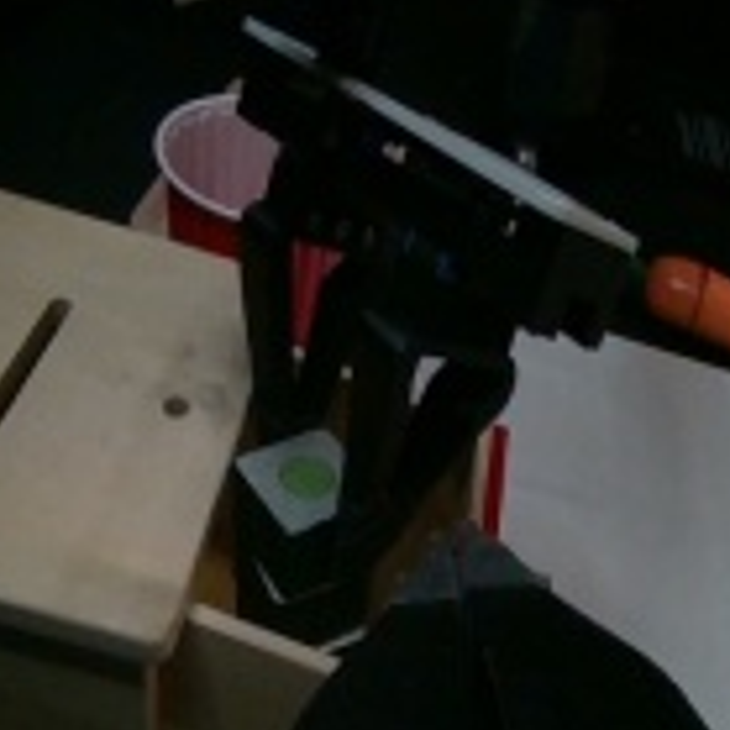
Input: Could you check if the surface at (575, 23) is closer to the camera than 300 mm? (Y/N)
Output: N
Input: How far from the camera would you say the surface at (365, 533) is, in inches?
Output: approximately 9.5 in
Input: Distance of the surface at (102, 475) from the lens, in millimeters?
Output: approximately 242 mm
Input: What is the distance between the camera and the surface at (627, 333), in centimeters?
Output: approximately 51.9 cm
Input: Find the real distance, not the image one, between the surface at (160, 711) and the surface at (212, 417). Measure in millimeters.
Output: approximately 69 mm
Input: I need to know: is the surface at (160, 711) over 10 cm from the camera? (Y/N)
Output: Y
